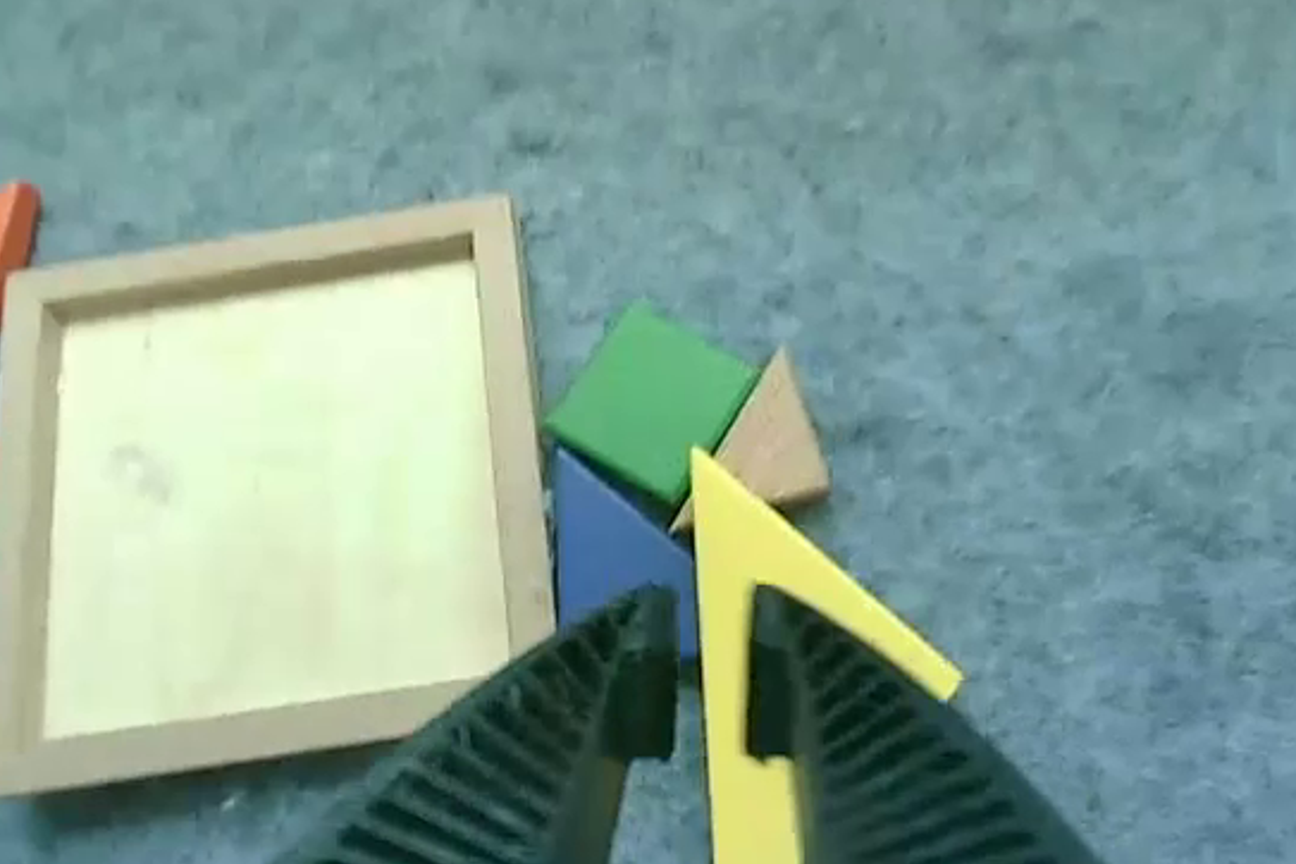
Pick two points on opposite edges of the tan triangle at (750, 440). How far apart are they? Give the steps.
Real size ≈ 2.0 cm
Endpoints: (716, 452), (809, 420)
Apparent size = sqrt((809 - 716)^2 + (452 - 420)^2) = 98 px
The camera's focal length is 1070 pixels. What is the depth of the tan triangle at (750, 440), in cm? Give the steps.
Depth = focal length * real size / apparent size = 1070 * 2.0 / 98 = 21.8 cm
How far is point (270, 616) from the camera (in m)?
0.226
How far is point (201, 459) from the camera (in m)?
0.238
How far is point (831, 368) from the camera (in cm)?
22.7
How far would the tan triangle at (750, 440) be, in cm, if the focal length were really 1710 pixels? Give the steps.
Depth = focal length * real size / apparent size = 1710 * 2.0 / 98 = 34.9 cm
